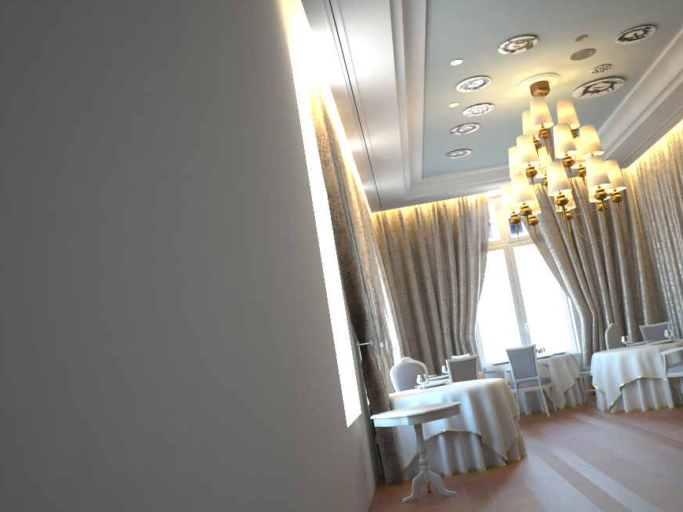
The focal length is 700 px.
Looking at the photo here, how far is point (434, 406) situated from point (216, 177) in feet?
13.7

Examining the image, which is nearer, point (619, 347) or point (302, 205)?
point (302, 205)

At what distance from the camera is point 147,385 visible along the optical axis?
65.5 inches

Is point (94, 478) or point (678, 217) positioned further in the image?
point (678, 217)

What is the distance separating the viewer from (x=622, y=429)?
806 centimetres

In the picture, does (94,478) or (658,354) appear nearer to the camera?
(94,478)

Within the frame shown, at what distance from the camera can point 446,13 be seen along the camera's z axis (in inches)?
258

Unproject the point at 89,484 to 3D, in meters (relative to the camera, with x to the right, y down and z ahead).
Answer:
(-0.47, 0.42, 1.31)

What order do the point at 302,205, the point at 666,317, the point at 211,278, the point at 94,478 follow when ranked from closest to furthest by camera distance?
the point at 94,478, the point at 211,278, the point at 302,205, the point at 666,317

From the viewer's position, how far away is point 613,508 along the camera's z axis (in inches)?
187

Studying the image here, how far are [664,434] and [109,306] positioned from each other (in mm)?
7196

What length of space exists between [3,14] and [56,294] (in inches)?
20.6

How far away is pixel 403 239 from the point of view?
530 inches

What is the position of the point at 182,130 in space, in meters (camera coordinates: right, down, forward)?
(-0.53, -0.42, 2.33)

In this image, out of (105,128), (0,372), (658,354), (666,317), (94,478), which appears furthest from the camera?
(666,317)

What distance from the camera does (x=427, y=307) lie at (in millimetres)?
13424

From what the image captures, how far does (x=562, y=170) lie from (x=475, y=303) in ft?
18.1

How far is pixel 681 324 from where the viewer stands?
11990 mm

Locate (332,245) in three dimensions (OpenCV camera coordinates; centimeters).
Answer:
(-10, -11, 712)

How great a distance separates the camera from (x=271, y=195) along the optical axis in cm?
384

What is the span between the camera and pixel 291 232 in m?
4.31

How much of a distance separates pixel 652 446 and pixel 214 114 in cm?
582

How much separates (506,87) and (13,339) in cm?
830
